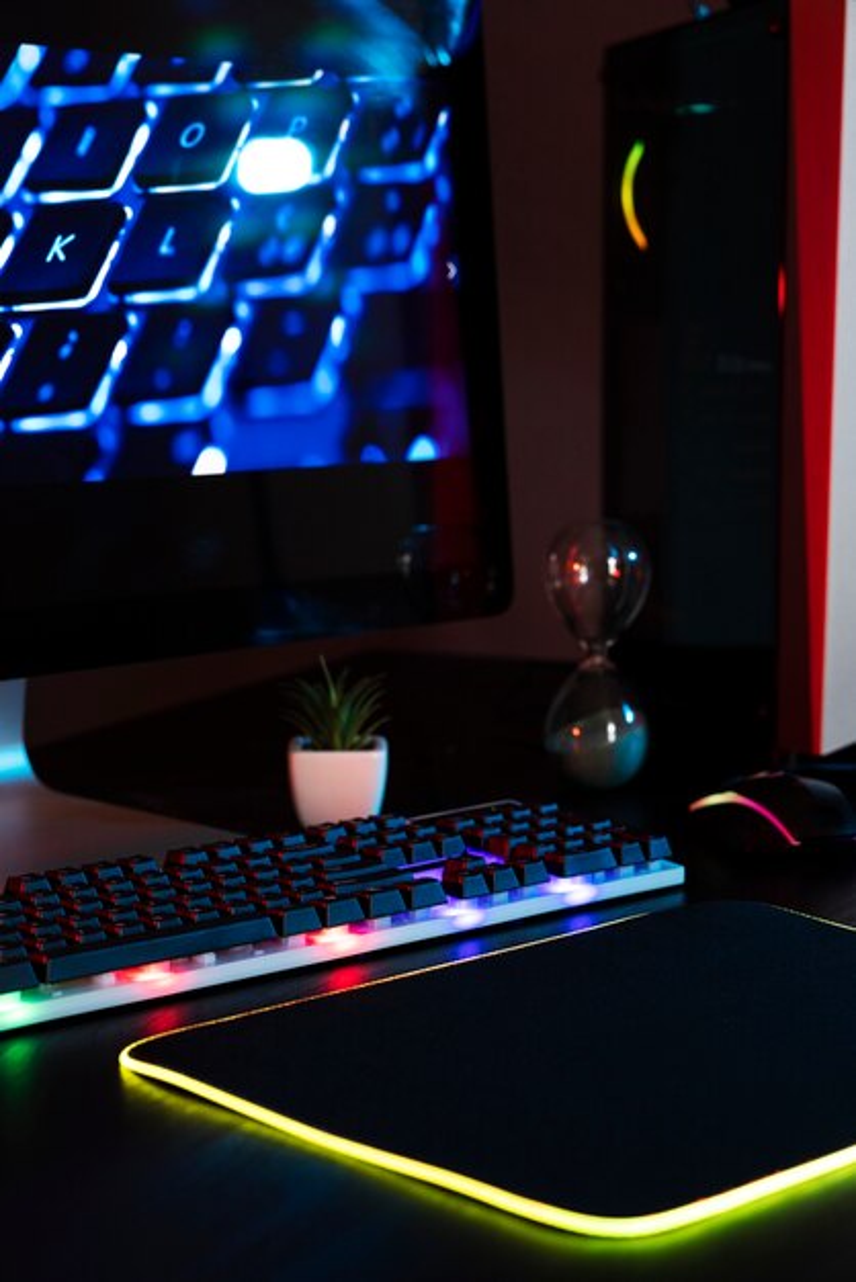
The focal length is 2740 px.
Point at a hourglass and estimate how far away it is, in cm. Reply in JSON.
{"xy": [596, 621], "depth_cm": 161.8}
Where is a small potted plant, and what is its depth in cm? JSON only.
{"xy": [336, 746], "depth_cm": 147.3}
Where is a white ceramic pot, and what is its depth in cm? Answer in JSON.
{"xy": [336, 781], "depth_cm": 145.2}
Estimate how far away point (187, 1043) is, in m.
1.11
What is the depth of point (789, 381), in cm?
165.4
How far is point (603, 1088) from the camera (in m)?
1.07
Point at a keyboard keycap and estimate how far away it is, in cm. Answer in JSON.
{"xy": [152, 947], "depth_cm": 117.0}
